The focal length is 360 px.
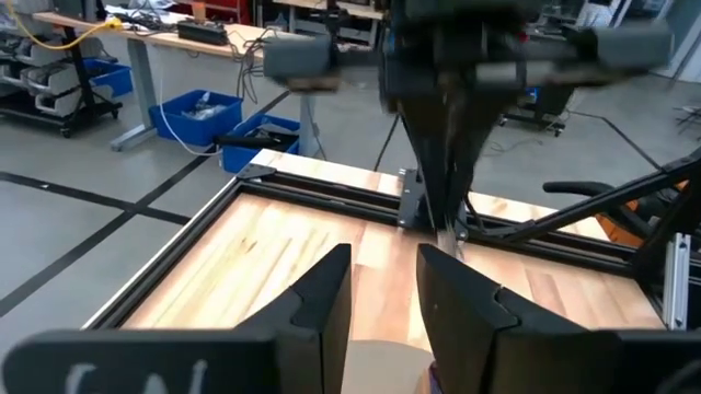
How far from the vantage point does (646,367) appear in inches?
1.40

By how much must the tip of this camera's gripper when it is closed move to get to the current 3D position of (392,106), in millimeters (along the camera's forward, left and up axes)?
(71, -10, 67)

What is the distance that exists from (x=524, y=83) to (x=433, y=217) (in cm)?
7.7

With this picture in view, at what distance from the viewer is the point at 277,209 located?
0.65m

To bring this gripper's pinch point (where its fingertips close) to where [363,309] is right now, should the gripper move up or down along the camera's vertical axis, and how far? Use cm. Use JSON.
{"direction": "down", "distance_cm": 13.1}

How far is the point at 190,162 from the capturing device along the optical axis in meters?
2.35

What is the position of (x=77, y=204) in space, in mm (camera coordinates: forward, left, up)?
(1861, 1465, -21)

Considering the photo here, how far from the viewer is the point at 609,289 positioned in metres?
0.58

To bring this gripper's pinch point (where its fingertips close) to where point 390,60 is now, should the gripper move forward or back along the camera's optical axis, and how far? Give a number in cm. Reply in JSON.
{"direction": "forward", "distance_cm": 5.9}

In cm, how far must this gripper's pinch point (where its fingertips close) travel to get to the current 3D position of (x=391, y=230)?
53.4

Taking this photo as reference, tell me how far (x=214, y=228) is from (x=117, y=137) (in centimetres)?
243.1

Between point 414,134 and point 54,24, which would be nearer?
point 414,134

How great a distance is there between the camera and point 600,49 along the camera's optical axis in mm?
154

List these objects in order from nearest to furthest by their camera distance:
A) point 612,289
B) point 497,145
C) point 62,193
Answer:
1. point 612,289
2. point 62,193
3. point 497,145

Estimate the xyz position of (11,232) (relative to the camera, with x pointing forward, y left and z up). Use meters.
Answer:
(1.643, 1.600, -0.152)

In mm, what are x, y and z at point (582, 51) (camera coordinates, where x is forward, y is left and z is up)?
(164, -107, 69)

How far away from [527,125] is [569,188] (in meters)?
2.15

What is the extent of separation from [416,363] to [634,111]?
5.62 m

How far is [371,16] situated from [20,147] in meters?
3.25

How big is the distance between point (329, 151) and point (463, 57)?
254.6 centimetres

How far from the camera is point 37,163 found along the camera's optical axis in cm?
213.1

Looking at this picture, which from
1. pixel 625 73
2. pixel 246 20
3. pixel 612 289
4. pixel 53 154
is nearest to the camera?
pixel 625 73

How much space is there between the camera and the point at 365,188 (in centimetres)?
70.5

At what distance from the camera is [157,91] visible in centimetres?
295.4

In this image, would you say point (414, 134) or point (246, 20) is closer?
point (414, 134)

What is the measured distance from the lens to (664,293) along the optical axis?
0.55 m

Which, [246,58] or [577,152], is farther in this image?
[577,152]
